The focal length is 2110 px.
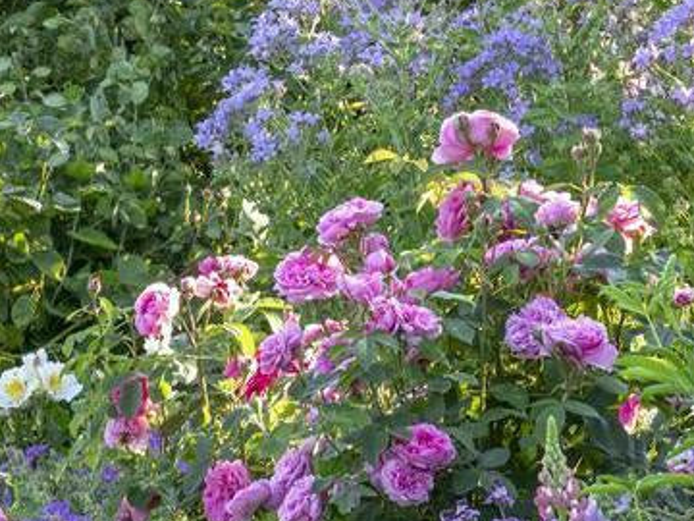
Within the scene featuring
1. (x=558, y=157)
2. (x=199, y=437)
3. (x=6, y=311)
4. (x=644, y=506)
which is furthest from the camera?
(x=6, y=311)

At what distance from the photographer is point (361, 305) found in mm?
3817

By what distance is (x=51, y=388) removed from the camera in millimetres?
5079

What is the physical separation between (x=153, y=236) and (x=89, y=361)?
5.37 ft

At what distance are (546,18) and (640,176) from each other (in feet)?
1.50

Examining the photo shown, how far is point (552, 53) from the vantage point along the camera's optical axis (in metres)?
5.17

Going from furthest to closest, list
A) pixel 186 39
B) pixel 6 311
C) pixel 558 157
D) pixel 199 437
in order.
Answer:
pixel 186 39 > pixel 6 311 > pixel 558 157 > pixel 199 437

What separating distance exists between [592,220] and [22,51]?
3636 millimetres

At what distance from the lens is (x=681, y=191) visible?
506 centimetres

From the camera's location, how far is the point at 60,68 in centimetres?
734

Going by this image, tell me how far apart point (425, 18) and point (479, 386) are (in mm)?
1774

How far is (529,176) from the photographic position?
500cm

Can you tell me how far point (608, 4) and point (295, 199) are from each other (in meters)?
0.90

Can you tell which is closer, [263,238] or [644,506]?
[644,506]

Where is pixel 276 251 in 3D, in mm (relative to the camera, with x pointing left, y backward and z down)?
(174, -5215, -22)

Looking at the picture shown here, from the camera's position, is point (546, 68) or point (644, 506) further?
point (546, 68)

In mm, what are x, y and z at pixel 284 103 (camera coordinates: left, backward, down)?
(172, -5790, -430)

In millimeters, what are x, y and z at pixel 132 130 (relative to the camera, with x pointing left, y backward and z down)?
(688, -6737, -417)

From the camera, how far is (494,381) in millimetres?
4079

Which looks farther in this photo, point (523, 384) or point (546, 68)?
point (546, 68)

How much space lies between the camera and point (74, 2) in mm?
7533

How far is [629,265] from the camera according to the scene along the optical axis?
13.4 feet

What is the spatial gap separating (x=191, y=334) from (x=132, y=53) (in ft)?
10.9
